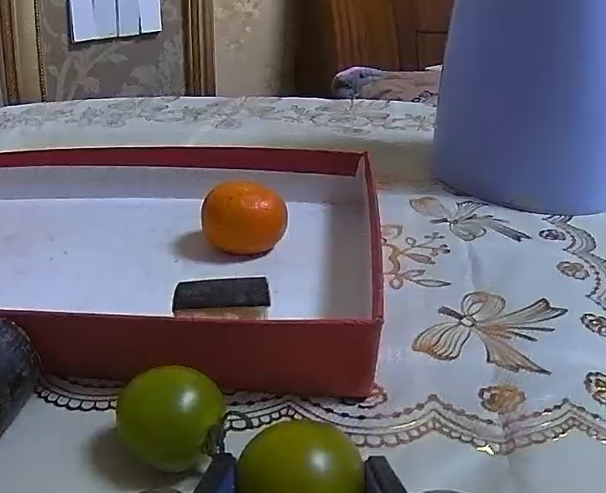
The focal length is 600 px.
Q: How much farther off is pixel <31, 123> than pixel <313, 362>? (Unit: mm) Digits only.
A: 411
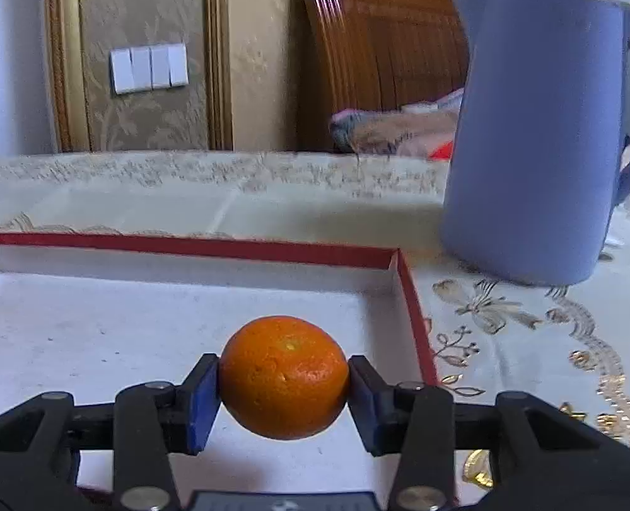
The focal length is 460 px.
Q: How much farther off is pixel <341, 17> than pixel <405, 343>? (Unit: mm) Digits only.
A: 874
